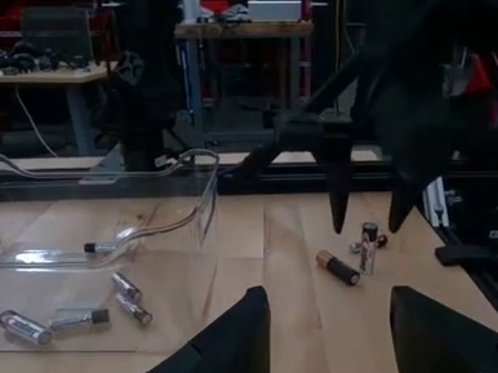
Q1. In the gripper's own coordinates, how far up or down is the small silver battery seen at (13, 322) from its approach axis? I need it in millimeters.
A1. down: 125

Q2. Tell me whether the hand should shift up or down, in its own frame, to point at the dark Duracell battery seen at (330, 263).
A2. down

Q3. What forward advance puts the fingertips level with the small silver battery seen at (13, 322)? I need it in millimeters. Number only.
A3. 195

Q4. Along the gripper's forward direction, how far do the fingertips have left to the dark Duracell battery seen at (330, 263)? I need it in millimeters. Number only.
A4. 272

